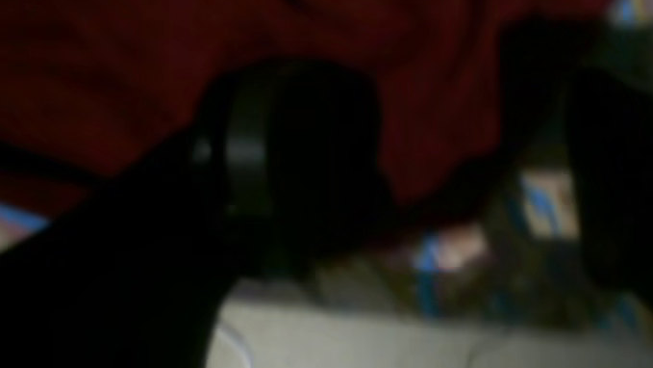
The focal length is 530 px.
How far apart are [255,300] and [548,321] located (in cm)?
8.3

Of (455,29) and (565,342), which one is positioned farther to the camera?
(565,342)

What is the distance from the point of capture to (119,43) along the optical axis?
0.376 feet

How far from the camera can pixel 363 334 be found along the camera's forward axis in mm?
157

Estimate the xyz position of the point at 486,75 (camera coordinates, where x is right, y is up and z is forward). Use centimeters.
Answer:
(3.3, 2.2, 10.3)

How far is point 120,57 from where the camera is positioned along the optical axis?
116 millimetres

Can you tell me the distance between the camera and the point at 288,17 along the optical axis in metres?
0.106

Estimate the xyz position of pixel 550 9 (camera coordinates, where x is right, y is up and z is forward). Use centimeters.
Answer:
(5.0, 3.9, 10.8)

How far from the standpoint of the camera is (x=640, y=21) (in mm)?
105

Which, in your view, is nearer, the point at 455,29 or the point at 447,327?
the point at 455,29

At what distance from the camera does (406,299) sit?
0.492 feet

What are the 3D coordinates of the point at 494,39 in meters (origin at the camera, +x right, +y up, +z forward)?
(0.034, 0.029, 0.101)

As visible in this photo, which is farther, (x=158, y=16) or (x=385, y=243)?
(x=385, y=243)

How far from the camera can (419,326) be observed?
6.04 inches

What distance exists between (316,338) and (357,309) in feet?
0.050

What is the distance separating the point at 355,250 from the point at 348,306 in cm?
1.8

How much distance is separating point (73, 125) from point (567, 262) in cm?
12.3

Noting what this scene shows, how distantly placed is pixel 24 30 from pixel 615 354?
16.9 centimetres

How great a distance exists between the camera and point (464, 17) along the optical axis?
9.9 cm

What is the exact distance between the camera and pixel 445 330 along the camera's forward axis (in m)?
0.153

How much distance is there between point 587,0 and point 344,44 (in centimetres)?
5.6
